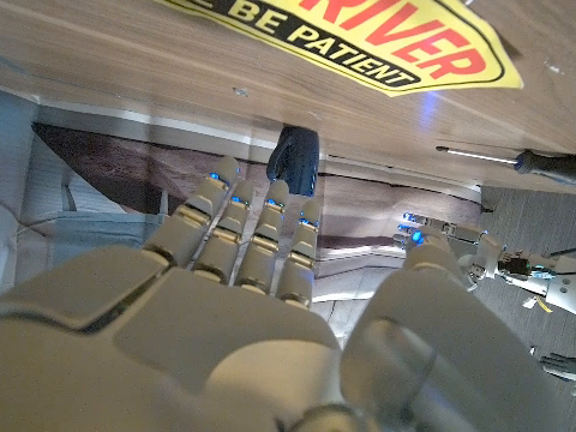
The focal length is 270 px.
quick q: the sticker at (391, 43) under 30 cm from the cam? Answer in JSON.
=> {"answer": true}
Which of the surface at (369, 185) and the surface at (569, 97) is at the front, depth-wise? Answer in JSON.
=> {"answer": "surface at (569, 97)"}
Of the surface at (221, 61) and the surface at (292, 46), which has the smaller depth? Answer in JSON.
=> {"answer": "surface at (292, 46)"}
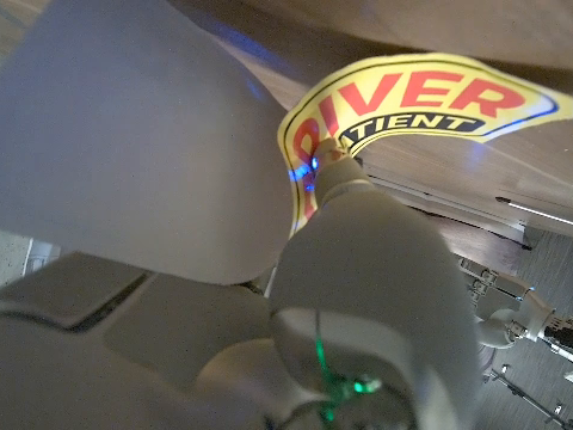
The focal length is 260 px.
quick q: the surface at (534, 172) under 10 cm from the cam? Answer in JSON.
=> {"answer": false}
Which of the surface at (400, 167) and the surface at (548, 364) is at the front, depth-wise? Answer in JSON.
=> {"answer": "surface at (400, 167)"}
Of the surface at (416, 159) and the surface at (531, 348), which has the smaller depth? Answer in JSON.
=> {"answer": "surface at (416, 159)"}
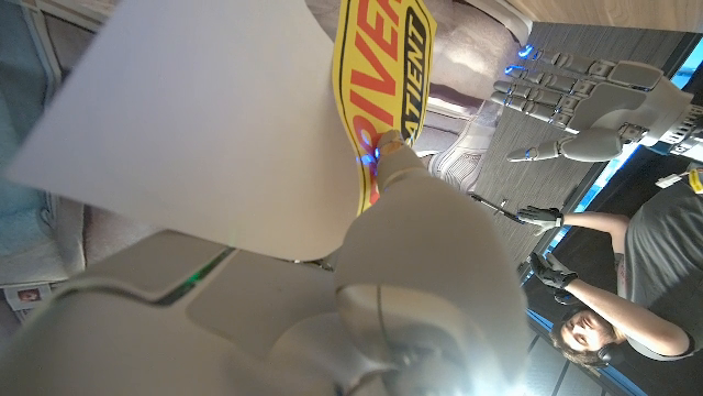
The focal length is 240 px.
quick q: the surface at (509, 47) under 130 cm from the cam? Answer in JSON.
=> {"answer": true}
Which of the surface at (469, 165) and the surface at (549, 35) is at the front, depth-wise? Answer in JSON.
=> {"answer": "surface at (469, 165)"}
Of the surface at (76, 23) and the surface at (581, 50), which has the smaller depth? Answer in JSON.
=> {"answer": "surface at (76, 23)"}
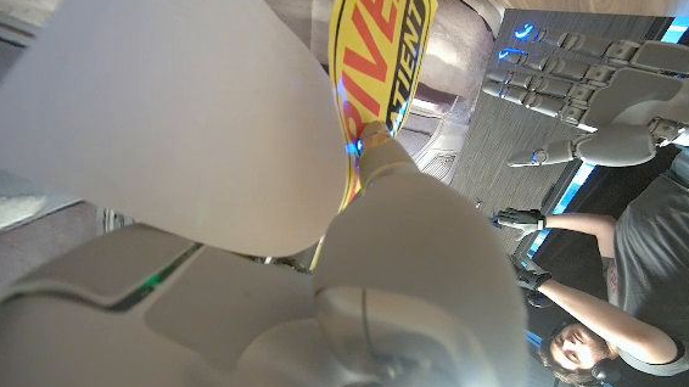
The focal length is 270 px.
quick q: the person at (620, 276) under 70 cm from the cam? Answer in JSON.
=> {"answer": false}
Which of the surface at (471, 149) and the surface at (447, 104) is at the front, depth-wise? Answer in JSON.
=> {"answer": "surface at (447, 104)"}
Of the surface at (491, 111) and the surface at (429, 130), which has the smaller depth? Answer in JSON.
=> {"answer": "surface at (429, 130)"}
